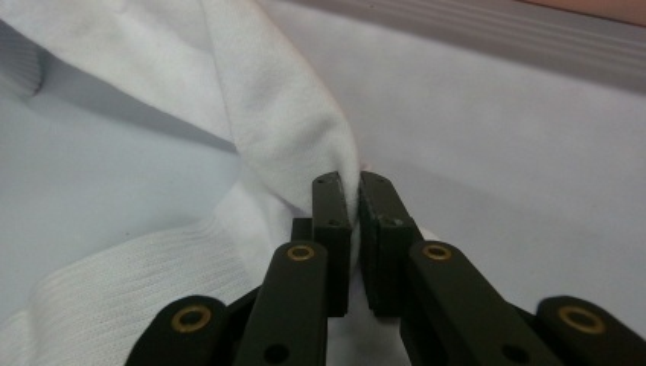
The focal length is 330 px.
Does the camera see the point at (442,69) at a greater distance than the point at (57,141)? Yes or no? no
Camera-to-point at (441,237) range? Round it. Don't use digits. twelve centimetres
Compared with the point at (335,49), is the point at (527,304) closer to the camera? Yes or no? yes
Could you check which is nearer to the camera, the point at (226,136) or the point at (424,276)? the point at (424,276)
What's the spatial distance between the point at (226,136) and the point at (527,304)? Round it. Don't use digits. twelve centimetres
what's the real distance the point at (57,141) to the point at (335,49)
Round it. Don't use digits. fourteen centimetres
